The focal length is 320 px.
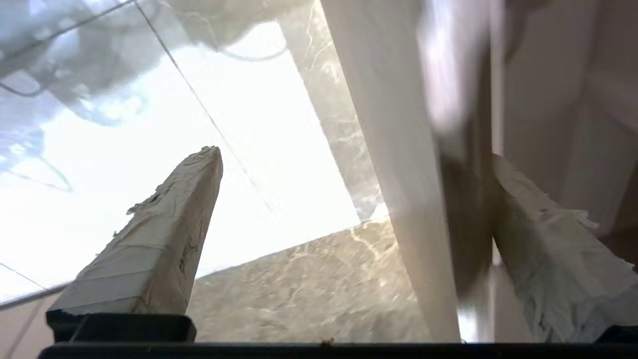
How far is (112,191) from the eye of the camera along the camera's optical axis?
58.8cm

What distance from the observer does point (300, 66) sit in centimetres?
47.9

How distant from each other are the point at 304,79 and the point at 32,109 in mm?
405

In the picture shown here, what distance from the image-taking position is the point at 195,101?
498 mm

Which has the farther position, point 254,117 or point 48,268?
point 48,268

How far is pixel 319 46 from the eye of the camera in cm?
46.2

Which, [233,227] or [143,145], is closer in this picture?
[143,145]

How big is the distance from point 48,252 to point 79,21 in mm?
499

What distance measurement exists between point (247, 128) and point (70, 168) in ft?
1.016

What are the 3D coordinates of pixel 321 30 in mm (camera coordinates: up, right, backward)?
(209, 4, -450)

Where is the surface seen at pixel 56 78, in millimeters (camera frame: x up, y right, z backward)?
(143, -369, -455)

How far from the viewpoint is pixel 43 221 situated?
0.611 metres

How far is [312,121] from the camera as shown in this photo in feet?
1.765

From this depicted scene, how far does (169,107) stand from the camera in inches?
19.72

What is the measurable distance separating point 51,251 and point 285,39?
25.59 inches

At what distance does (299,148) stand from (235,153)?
113 millimetres

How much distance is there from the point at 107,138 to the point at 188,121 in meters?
0.135

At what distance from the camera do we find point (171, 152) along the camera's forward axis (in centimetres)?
54.9

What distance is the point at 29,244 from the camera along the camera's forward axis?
0.646 m

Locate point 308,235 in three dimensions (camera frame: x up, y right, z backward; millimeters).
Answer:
(-121, -23, -712)

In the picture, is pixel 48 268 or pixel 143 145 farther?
pixel 48 268
